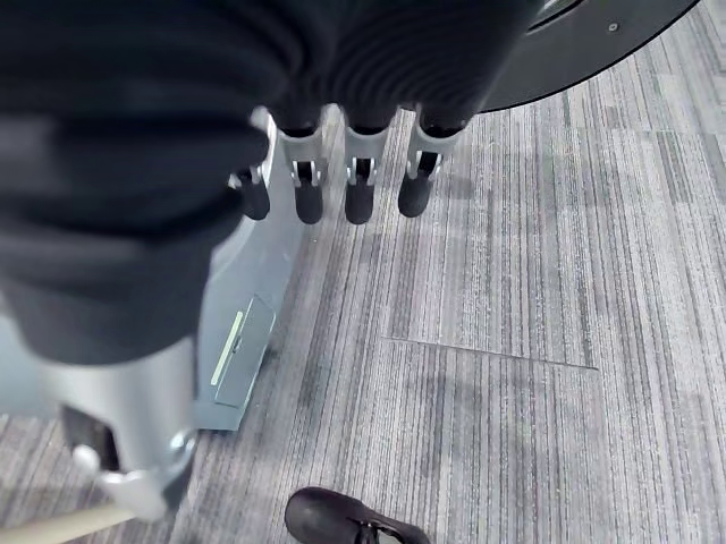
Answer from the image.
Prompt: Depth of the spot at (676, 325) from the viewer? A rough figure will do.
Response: approx. 19 in

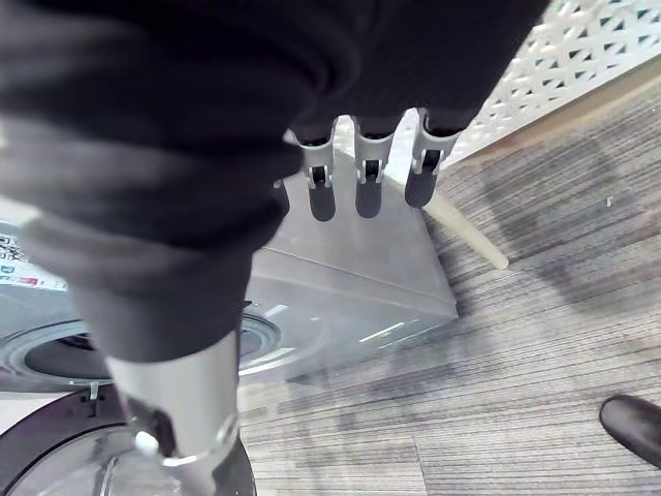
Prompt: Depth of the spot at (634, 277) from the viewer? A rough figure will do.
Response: approx. 16 in

